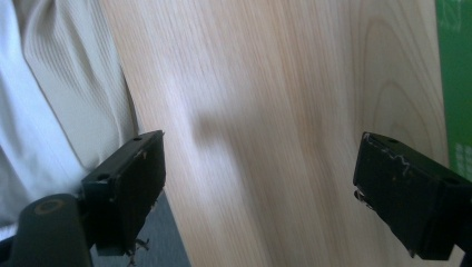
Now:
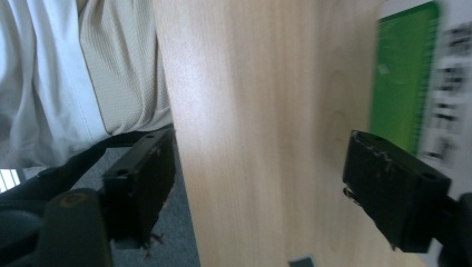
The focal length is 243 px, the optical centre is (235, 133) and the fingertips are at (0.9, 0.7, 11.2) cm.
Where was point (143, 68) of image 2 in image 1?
[108, 78]
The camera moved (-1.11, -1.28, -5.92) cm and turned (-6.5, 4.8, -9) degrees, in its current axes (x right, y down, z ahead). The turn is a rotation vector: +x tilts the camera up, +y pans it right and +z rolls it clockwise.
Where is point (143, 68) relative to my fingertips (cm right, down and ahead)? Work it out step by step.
Same point in image 1: (108, 78)
Lens distortion: small
With the camera's turn undone = (108, 78) rotated by (6.5, -4.8, 9) degrees = (89, 22)
Shift in x = 89 - 143 = -54 px
Pixels from centre = 89 - 235 = -146 px
Depth = (focal length * move right - pixels from centre * move ahead) / shift = (243 * (-1.11) - (-146) * (-5.92)) / (-54) = (-269.73 - 864.32) / (-54) = -1134.05 / (-54) = 21.0 cm
Right of the camera = (x - centre x) * depth / focal length = (143 - 235) * 21.0 / 243 = -8.0 cm
Down from the camera = (y - centre y) * depth / focal length = (68 - 133) * 21.0 / 243 = -5.6 cm
From the fingertips = (right, down, depth) - fingertips = (-8.0, -5.6, 21.0) - (0.9, 0.7, 11.2) = (-8.9, -6.3, 9.8) cm
Between the fingers? no
